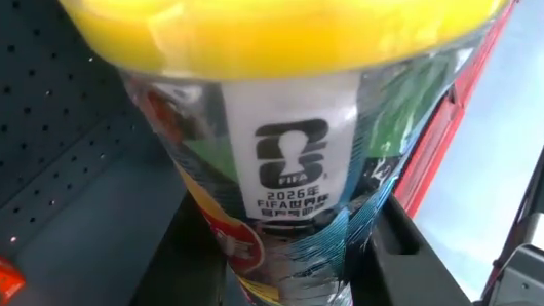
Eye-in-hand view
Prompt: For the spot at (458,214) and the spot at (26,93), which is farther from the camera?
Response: the spot at (458,214)

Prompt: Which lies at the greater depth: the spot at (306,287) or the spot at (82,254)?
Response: the spot at (82,254)

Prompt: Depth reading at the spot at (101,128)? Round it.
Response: 36 centimetres

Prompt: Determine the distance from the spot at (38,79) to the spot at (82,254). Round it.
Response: 17 centimetres

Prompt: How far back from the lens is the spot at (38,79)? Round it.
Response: 29 centimetres

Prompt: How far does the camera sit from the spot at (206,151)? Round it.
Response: 5 centimetres

